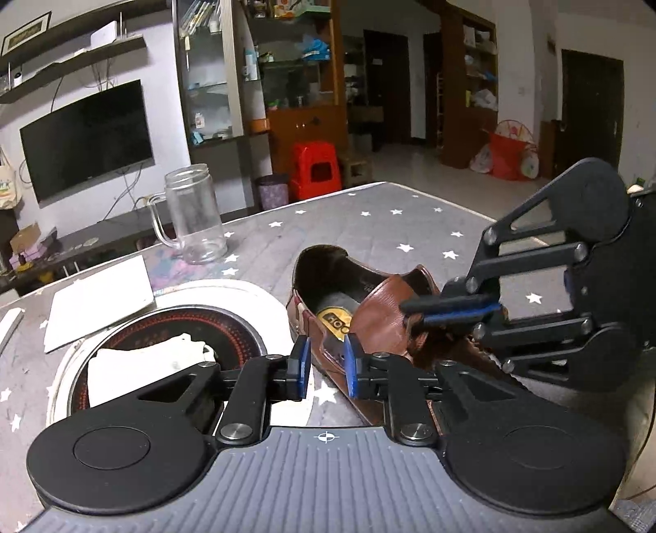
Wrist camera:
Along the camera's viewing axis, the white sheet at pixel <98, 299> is 37.3 centimeters out.
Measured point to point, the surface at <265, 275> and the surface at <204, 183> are 16.6 centimeters apart.
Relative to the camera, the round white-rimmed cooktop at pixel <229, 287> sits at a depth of 39.1 centimeters.
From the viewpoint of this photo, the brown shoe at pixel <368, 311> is 20.6 centimeters away.
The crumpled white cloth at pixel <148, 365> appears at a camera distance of 25.4 centimeters.
